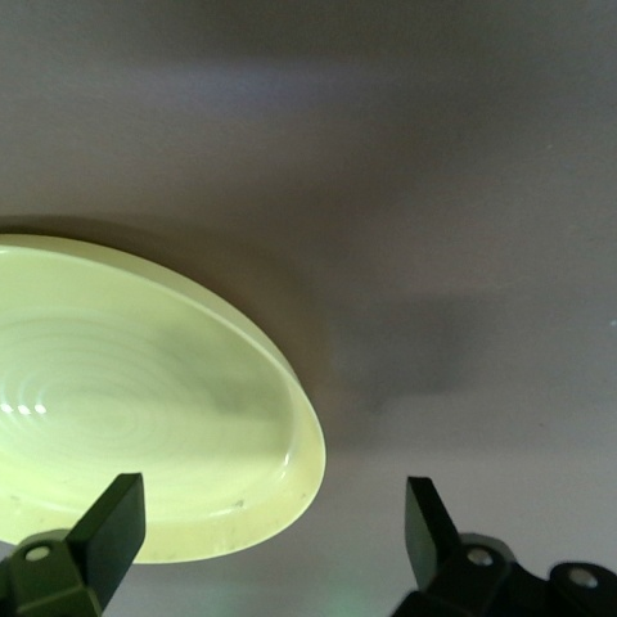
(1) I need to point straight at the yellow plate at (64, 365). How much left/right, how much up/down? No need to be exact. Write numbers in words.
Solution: left eight centimetres and up four centimetres
